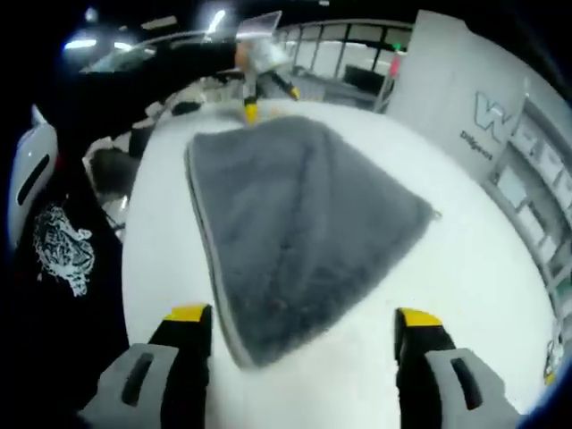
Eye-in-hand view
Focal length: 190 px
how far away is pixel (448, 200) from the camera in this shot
35.5 cm
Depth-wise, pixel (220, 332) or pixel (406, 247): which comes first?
pixel (220, 332)
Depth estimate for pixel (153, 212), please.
18.4 cm
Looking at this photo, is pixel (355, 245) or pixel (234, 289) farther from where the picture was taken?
pixel (355, 245)
